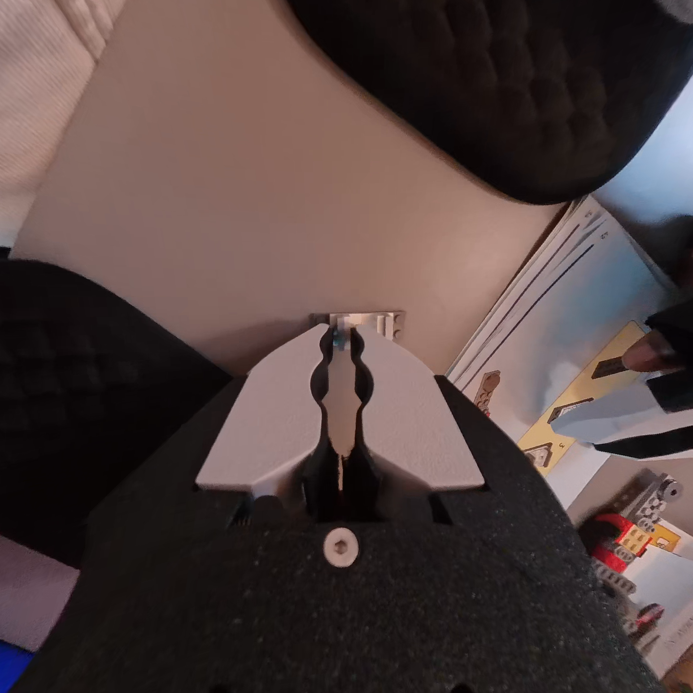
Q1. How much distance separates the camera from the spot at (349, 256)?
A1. approximately 144 mm

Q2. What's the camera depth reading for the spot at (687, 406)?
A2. approximately 114 mm

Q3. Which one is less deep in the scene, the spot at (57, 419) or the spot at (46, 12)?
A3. the spot at (46, 12)

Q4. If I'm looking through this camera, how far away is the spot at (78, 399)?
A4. approximately 127 mm

